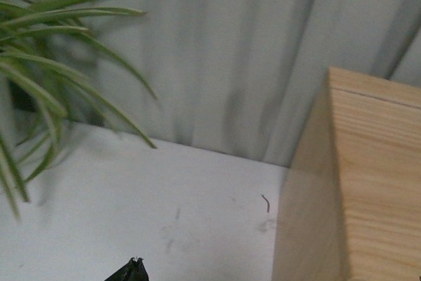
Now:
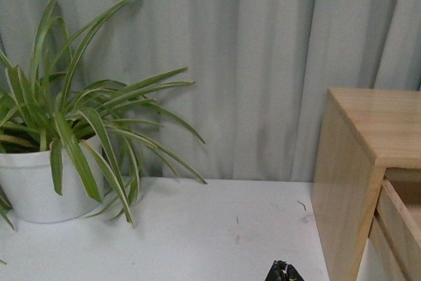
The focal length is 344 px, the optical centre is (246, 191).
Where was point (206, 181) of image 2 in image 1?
[155, 145]
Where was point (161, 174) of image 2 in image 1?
[102, 122]
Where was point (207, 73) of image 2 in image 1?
[165, 3]
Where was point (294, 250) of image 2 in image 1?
[236, 275]
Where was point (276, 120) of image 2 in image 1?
[254, 88]
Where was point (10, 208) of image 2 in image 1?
out of view
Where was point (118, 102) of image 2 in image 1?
[27, 24]
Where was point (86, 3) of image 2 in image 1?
out of view
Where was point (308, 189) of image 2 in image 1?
[280, 178]
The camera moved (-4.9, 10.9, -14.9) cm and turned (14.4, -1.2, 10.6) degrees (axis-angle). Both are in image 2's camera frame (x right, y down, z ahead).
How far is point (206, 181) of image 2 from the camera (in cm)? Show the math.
In image 1: (155, 145)
Lens distortion: small
With the camera's turn undone = (155, 145) rotated by (-14.4, 1.2, -10.6) degrees = (163, 248)
Parallax in y = 248 - 181 = 67 px
Pixels from centre = 248 - 191 = 57 px
Depth = (focal length × move down - pixels from centre × move ahead) / parallax = (344 × 10.9 - 57 × (-14.9)) / 67 = (3749.6 - (-849.3)) / 67 = 4598.9 / 67 = 68.6 cm
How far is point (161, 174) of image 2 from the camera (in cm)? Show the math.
In image 1: (102, 122)
Lens distortion: small
With the camera's turn undone = (102, 122) rotated by (-14.4, 1.2, -10.6) degrees = (109, 236)
Parallax in y = 236 - 174 = 62 px
Pixels from centre = 236 - 191 = 45 px
Depth = (focal length × move down - pixels from centre × move ahead) / parallax = (344 × 10.9 - 45 × (-14.9)) / 62 = (3749.6 - (-670.5)) / 62 = 4420.1 / 62 = 71.3 cm
